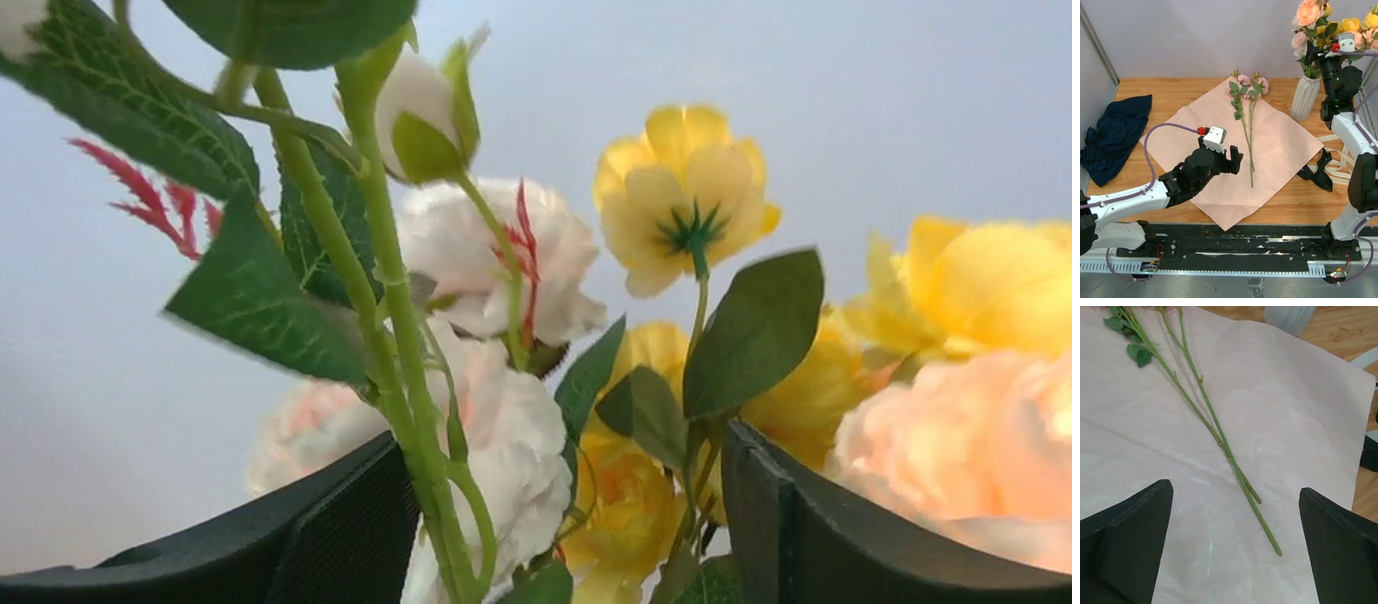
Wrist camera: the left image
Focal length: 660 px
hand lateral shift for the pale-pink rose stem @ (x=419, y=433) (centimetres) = 3 left
